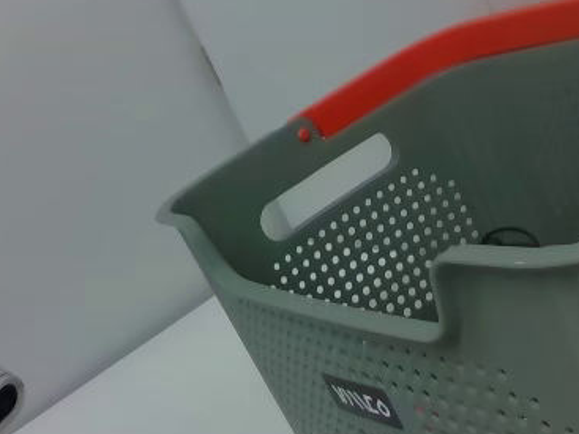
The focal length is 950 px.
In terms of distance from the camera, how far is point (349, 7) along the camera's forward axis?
76.3 cm

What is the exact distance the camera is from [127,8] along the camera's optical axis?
3.088 feet

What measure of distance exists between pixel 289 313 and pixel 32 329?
54.7cm

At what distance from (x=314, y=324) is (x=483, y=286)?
0.455 ft

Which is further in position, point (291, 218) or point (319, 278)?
point (291, 218)

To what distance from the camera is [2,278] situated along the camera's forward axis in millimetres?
906

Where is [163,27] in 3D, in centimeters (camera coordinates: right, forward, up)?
(-12.7, 96.1, 19.0)

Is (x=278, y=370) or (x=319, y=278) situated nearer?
(x=278, y=370)

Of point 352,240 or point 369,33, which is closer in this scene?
point 352,240

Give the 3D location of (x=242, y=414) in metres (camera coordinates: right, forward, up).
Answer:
(-0.036, 0.726, -0.151)

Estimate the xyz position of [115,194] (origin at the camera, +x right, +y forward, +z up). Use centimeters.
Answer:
(-17.4, 95.1, 2.2)

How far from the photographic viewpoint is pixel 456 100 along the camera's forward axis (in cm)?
64.7

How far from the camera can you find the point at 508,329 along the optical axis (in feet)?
1.052

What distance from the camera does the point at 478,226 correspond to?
67.8 cm

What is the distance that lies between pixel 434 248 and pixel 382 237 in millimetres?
42

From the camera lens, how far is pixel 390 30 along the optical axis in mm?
739

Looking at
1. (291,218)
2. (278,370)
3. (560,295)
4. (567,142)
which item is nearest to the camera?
(560,295)

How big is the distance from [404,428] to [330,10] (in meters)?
0.442

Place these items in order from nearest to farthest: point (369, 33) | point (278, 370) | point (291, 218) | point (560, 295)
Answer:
point (560, 295) → point (278, 370) → point (369, 33) → point (291, 218)

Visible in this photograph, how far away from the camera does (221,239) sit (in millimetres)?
591

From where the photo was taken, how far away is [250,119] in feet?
3.220

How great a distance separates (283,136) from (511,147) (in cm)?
15.4

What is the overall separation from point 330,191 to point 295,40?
0.161 m
